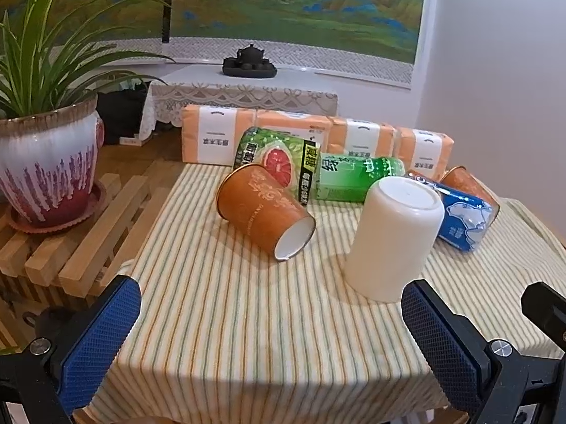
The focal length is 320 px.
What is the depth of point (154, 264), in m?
0.28
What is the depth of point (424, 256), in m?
0.25
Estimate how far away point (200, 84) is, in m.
1.12
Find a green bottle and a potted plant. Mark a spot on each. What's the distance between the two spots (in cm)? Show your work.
Green bottle: pixel (346, 178), depth ≈ 40.7 cm
Potted plant: pixel (33, 97), depth ≈ 27.0 cm
Offset in the image plane ≈ 37.2 cm
Depth offset = 40.7 - 27.0 = 13.7 cm
Total distance = √(offset in the image plane² + depth offset²) = √(37.2² + 13.7²) = 39.6 cm
